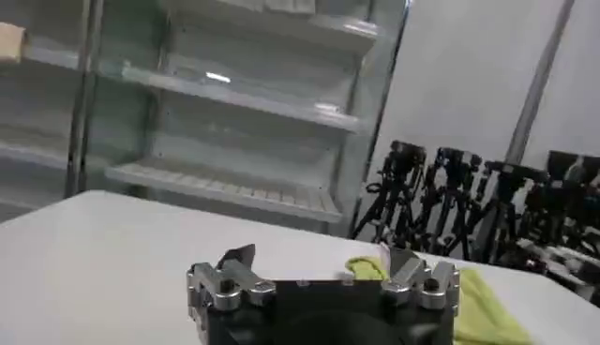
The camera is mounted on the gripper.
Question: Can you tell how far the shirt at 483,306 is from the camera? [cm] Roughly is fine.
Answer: 55cm

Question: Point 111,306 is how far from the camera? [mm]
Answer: 359mm

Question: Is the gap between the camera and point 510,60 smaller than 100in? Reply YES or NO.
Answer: YES

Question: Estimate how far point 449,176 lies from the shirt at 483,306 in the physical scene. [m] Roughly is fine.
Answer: 0.96m

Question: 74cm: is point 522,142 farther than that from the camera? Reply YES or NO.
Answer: YES

